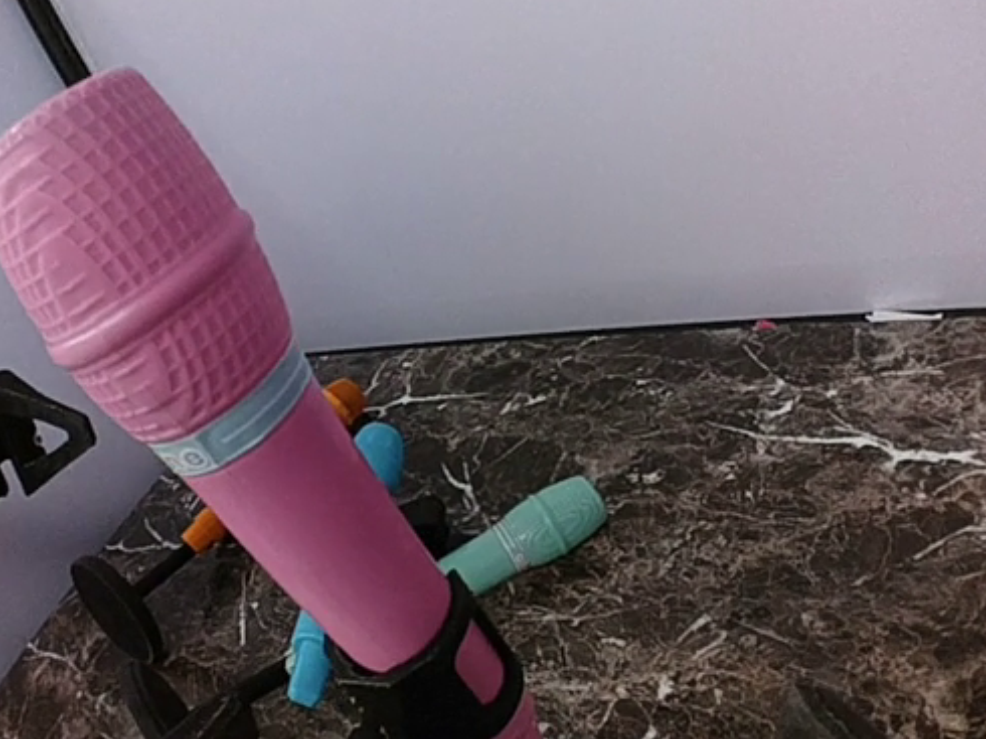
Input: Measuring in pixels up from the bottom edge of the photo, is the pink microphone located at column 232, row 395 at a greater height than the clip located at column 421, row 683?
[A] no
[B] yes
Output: [B]
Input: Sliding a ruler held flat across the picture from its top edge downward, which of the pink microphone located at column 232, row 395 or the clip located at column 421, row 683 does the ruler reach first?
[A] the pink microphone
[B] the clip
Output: [A]
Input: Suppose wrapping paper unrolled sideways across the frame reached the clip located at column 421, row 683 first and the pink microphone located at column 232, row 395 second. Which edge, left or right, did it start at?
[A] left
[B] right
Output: [B]
